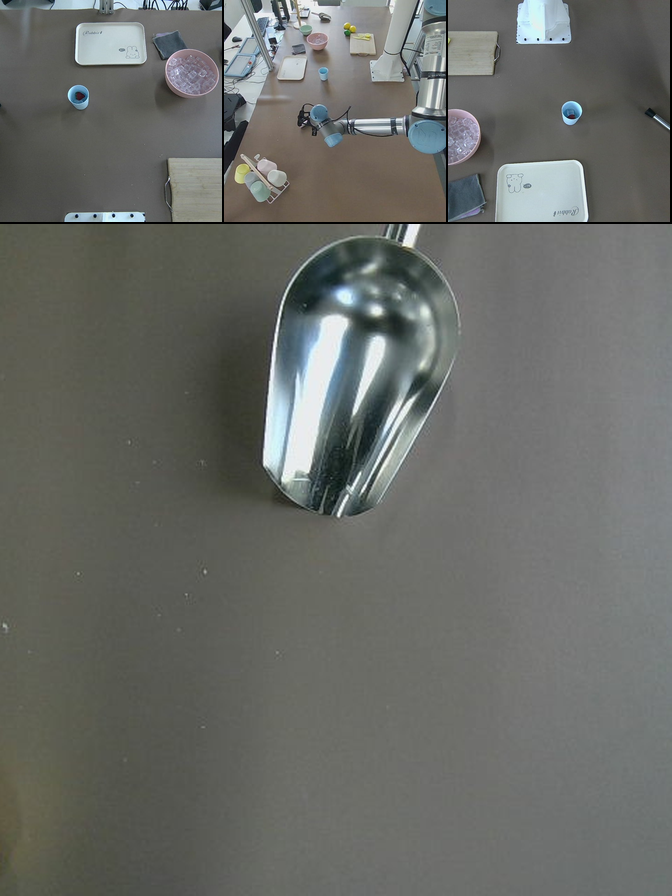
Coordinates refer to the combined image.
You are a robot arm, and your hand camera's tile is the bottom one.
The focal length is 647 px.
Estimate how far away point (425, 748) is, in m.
0.365
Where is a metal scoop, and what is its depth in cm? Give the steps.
Pixel: (352, 380)
Edges: (272, 353), (444, 381)
Apparent size = √((444 - 272)² + (381 - 353)²) = 174 px
True size ≈ 9.5 cm
Distance = focal length · true size / apparent size = 647 · 9.5 / 174 = 35.3 cm
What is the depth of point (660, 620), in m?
0.379
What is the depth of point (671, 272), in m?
0.399
